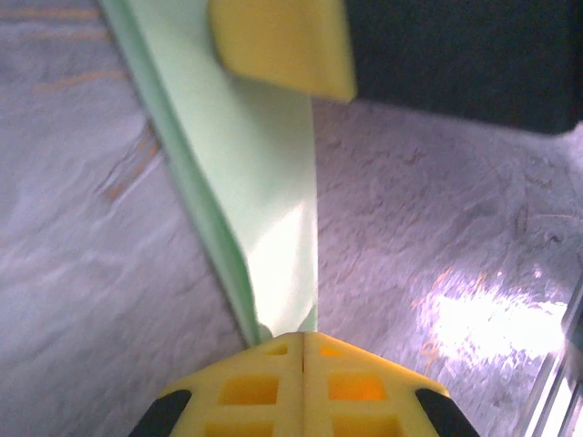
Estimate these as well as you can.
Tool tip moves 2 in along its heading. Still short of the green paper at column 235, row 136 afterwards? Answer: no
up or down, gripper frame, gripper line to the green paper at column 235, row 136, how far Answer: 2.1 in up
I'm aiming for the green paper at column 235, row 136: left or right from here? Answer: left
